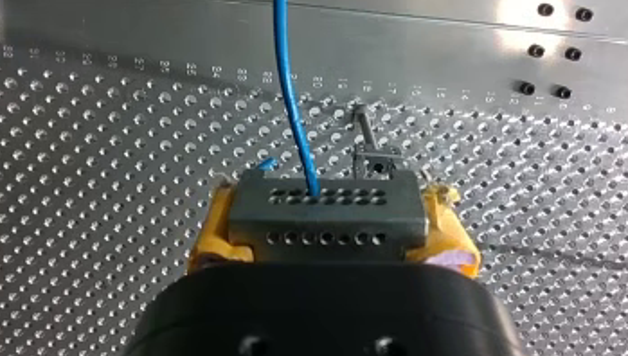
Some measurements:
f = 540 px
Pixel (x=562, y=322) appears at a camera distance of 0.530 metres.
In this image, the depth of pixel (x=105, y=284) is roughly 0.529 metres.
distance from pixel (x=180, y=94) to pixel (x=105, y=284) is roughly 0.208 metres
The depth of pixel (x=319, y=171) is 0.482 metres.
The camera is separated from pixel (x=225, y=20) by 0.434 metres.
